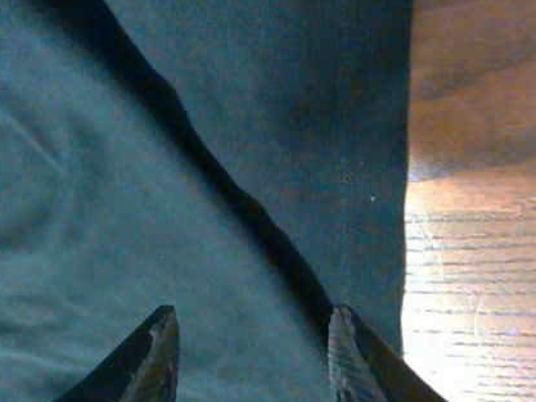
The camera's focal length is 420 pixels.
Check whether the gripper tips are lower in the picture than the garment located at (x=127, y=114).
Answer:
yes
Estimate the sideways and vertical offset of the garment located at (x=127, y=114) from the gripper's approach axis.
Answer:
1.9 in to the left, 1.1 in up
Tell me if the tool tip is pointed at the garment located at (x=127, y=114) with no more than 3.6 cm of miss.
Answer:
no
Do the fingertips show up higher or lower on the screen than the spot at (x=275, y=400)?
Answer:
higher
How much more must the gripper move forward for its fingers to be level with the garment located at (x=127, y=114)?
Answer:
about 3.4 in
